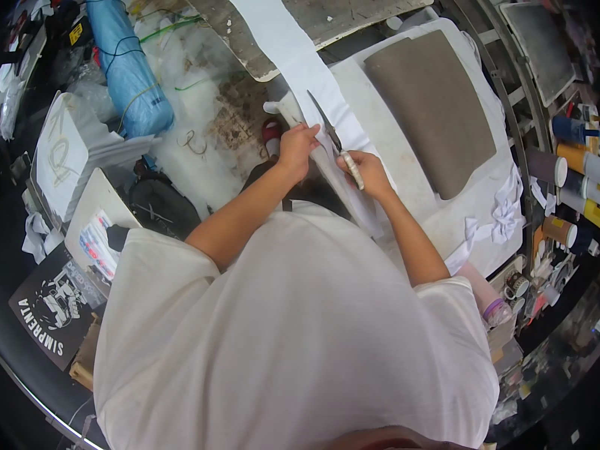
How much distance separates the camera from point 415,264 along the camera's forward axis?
39.8cm

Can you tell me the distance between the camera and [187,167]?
48.89 inches

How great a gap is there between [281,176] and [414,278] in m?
0.32

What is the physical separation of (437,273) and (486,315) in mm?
295

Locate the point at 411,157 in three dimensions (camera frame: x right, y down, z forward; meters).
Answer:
(0.272, -0.162, 0.503)

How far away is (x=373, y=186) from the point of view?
0.43 metres

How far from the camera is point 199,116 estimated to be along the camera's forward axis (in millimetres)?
1145

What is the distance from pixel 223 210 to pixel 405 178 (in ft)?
1.39

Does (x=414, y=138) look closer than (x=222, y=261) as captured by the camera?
No

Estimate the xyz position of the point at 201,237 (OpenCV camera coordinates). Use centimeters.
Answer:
(-15.1, 2.0, 33.4)

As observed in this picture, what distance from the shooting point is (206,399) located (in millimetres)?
126

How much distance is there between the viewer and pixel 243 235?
367 millimetres

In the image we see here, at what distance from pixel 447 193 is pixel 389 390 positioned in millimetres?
498

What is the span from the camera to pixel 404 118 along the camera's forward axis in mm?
433

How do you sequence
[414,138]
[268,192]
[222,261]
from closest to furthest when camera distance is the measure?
[222,261]
[268,192]
[414,138]

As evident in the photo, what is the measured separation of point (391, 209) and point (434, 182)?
19.5 cm

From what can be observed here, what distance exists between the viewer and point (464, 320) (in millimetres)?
270

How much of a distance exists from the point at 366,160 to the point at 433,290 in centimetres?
27.7

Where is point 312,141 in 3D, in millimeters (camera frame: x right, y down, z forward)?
(27, -182, 486)

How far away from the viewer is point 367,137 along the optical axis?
0.47 meters

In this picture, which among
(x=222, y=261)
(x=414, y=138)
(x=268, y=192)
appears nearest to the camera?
(x=222, y=261)

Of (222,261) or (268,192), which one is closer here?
(222,261)

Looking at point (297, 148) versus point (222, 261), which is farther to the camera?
point (297, 148)
